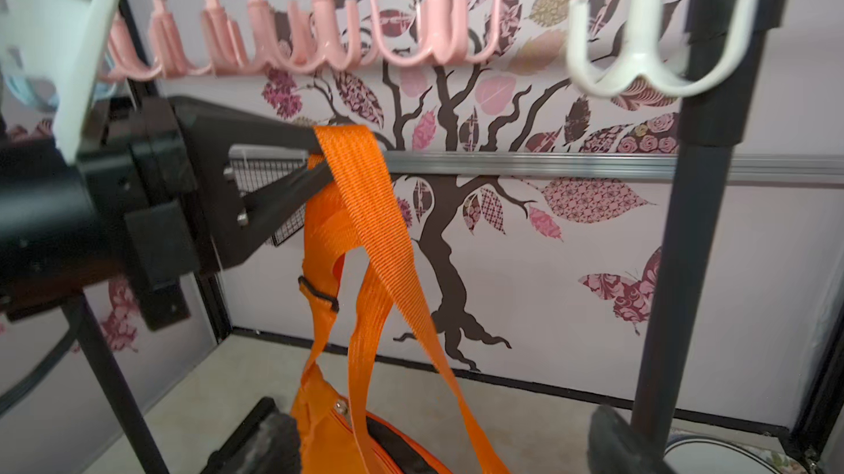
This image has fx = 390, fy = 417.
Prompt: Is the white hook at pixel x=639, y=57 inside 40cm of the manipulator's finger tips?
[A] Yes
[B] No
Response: [A] Yes

